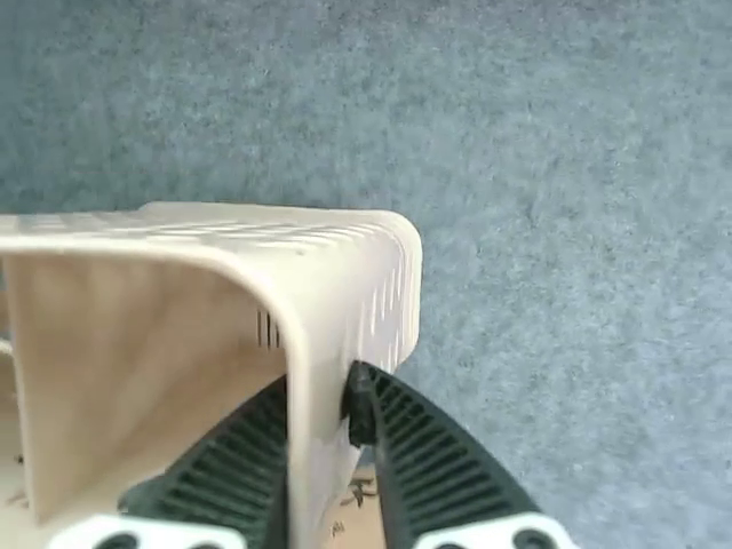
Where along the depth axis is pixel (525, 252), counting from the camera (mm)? 280
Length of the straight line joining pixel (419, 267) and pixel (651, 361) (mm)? 130
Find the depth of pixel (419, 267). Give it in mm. 278
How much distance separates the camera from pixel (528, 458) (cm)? 26.2
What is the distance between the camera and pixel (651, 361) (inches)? 10.7
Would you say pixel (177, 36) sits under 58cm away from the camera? yes
